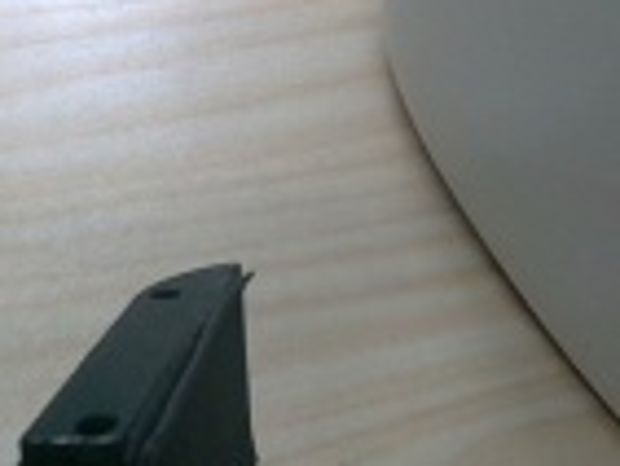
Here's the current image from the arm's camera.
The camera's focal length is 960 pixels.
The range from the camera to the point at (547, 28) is 11 centimeters.
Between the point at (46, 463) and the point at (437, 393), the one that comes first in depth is the point at (46, 463).
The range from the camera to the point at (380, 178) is 18 centimeters.
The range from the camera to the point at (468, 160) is 15 centimeters.
